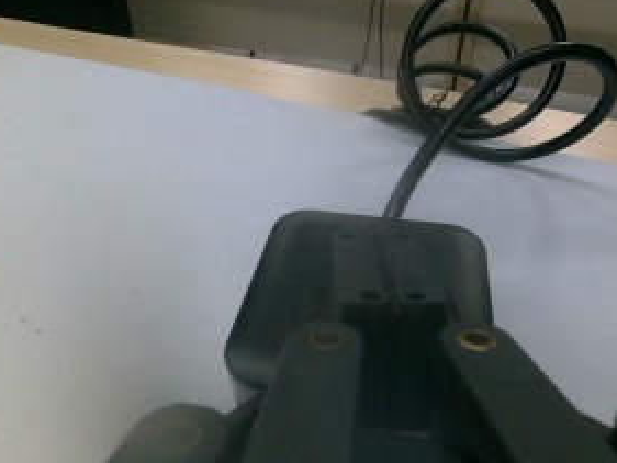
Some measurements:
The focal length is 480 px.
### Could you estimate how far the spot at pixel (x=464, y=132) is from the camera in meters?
0.269 m or so.

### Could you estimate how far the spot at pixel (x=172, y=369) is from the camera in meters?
0.168 m or so.

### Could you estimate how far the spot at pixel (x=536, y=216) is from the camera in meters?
0.225 m or so.

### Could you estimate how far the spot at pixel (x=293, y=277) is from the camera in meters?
0.101 m or so.

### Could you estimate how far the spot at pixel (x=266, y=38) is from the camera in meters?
1.504 m or so.

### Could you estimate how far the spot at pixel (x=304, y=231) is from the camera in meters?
0.120 m or so.

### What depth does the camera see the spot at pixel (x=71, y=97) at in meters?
I'd say 0.339 m.

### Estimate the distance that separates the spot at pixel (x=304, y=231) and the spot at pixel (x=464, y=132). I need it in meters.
My estimate is 0.183 m.

